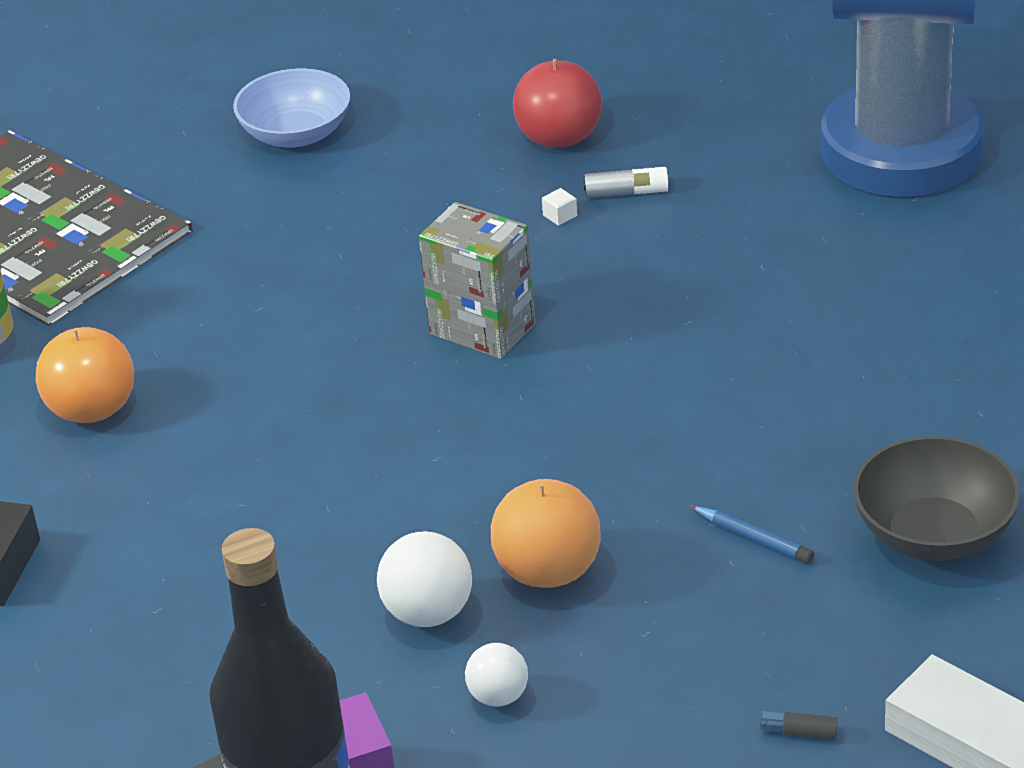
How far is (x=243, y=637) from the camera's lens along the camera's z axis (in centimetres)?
154.4

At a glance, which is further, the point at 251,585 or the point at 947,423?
the point at 947,423

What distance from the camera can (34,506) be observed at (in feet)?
6.606

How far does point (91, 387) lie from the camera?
2.042m

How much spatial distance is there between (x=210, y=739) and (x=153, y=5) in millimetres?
978

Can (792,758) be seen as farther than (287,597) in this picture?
No

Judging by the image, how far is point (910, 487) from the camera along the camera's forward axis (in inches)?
76.74

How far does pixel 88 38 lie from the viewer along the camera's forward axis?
2.531 metres

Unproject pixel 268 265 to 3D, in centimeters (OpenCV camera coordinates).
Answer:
(-20.4, -9.9, 223.1)

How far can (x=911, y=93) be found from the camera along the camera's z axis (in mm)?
2208

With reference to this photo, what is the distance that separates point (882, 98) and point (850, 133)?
0.179 ft

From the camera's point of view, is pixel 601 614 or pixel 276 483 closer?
pixel 601 614

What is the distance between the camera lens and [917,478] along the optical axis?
1951 mm

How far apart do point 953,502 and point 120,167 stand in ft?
2.737

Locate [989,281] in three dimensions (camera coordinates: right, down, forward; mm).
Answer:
(384, -83, 2148)

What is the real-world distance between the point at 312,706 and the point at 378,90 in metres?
0.975

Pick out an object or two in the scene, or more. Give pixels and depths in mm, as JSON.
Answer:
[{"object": "battery", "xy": [626, 182], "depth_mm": 2260}]

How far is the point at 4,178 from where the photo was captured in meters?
2.339
